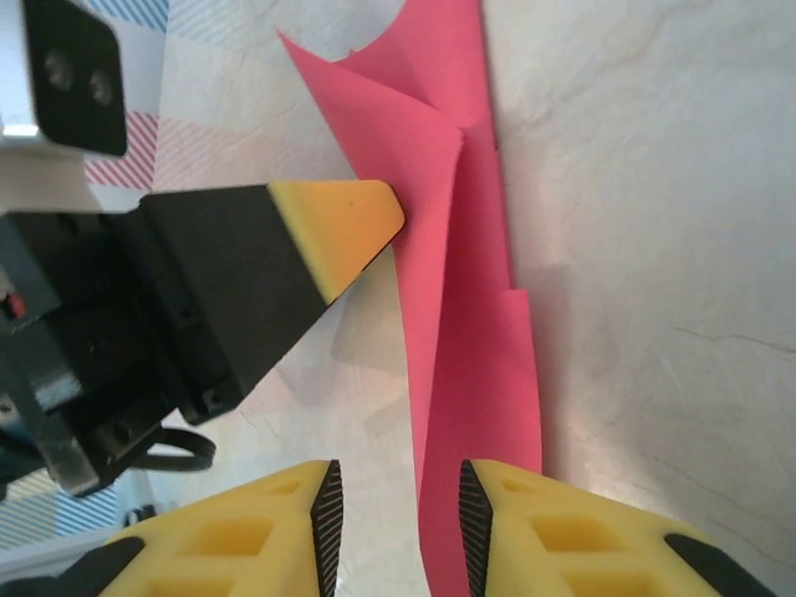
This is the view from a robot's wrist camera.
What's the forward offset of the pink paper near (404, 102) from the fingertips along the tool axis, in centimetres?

Still 8.5 centimetres.

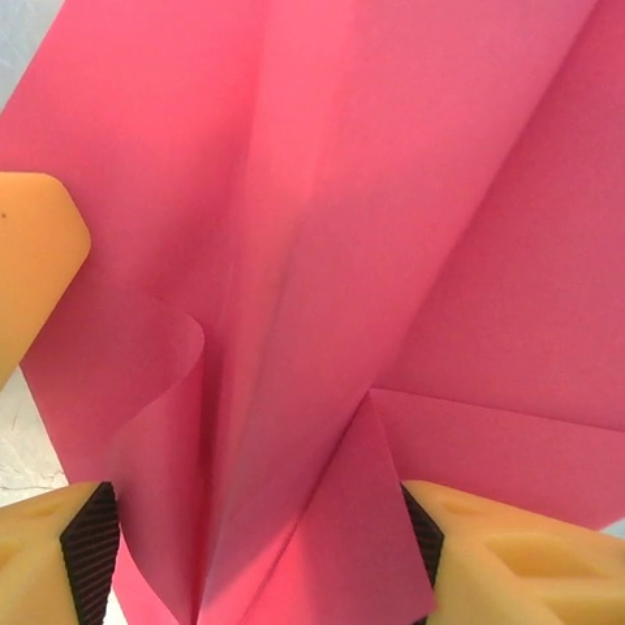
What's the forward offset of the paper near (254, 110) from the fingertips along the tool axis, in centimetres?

Still 2.5 centimetres.

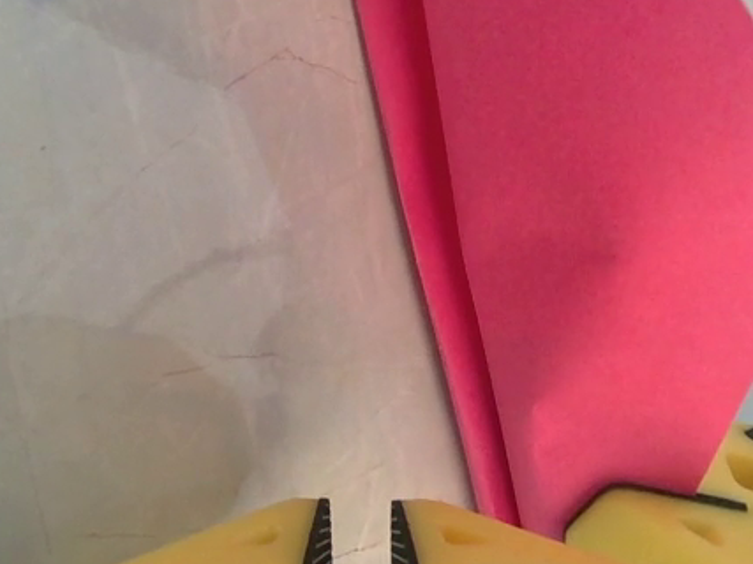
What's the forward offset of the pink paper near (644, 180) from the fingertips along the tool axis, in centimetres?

Still 1.9 centimetres.

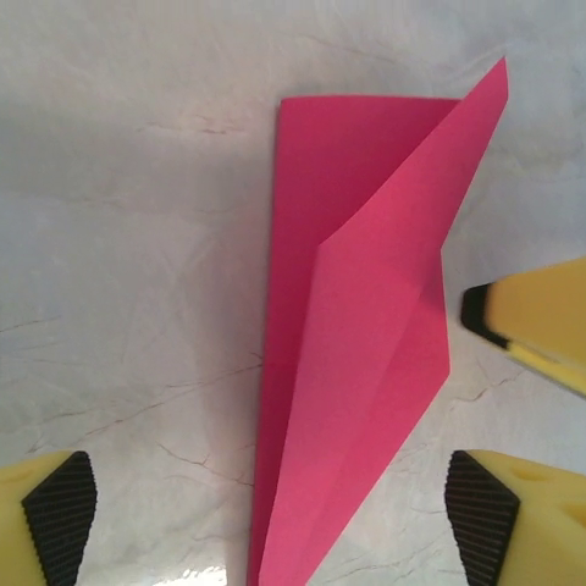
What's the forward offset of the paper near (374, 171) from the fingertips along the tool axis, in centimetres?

Still 13.2 centimetres.

